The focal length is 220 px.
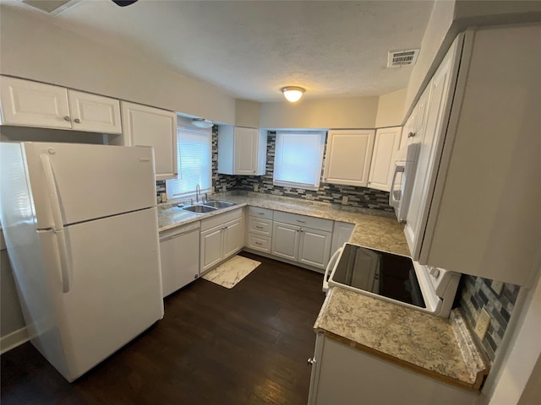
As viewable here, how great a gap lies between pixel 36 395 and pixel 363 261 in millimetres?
2465

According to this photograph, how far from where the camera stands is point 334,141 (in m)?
3.07

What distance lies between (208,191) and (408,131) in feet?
9.29

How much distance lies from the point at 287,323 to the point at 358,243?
3.52 feet

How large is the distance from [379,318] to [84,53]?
265 cm

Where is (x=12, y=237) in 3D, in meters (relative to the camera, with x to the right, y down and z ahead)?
(-1.80, 0.24, 1.54)

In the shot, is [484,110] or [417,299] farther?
[417,299]

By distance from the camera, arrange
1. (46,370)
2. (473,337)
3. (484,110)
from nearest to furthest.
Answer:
(484,110)
(473,337)
(46,370)

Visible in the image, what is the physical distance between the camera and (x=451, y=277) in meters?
1.09

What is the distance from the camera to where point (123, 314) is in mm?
1771

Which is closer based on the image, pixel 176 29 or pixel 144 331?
pixel 176 29

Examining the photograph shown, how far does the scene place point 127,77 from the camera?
6.39 ft

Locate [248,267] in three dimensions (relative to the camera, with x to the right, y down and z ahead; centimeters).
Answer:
(-32, 96, 323)

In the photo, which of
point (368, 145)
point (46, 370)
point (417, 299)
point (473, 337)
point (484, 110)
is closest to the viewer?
point (484, 110)

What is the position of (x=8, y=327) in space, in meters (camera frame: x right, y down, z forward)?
(-2.13, 1.02, 1.79)

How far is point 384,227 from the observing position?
263 cm

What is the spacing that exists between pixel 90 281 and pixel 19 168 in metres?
0.81

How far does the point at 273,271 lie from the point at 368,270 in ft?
5.85

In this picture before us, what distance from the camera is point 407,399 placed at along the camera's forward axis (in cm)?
95

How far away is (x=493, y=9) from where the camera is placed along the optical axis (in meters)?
0.59

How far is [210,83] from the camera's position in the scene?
2.69m

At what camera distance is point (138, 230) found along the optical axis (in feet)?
5.81
